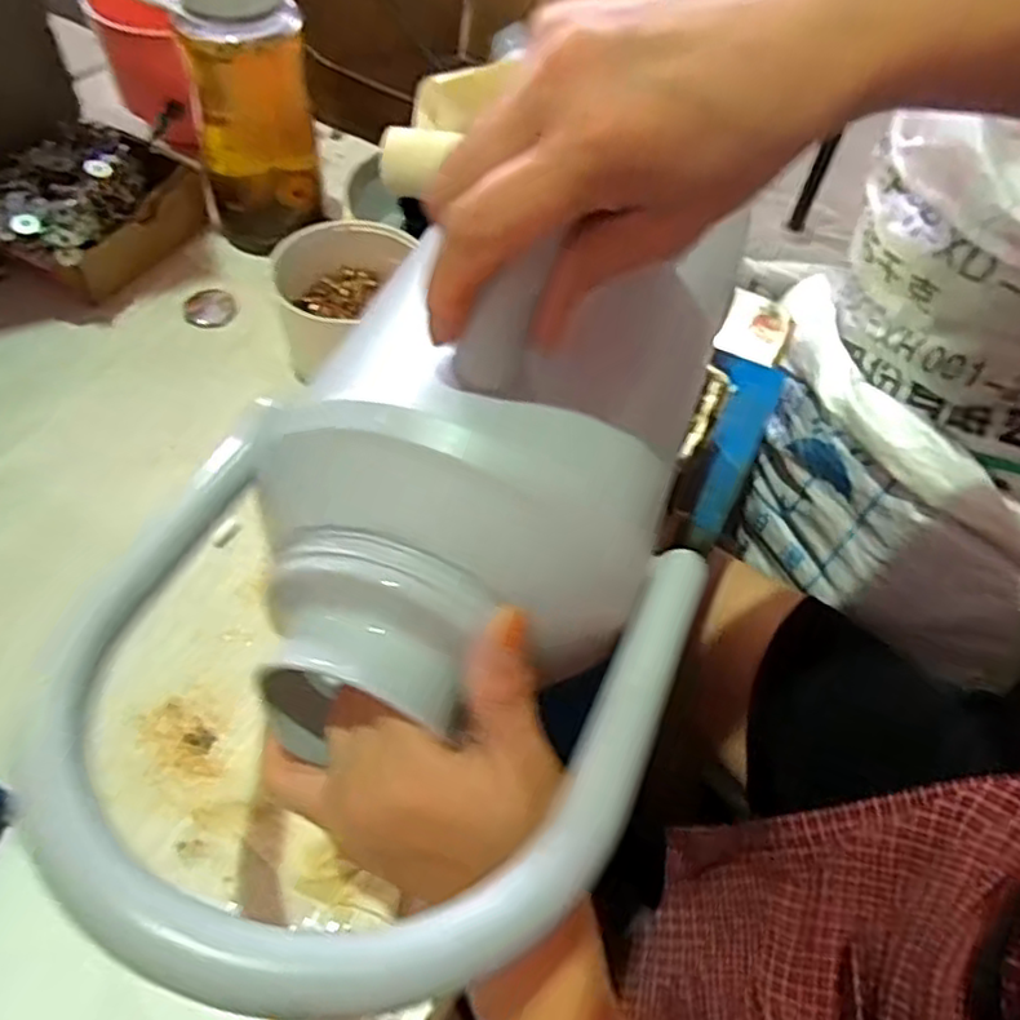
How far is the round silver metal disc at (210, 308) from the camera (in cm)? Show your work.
Edges: (182, 308), (237, 308)
Real size ~ 4.3 cm
Size in the image = 237 - 182 = 55 px
Focal length ~ 800 px
Depth = focal length * real size / size in the image = 800 * 4.3 / 55 = 62.5 cm
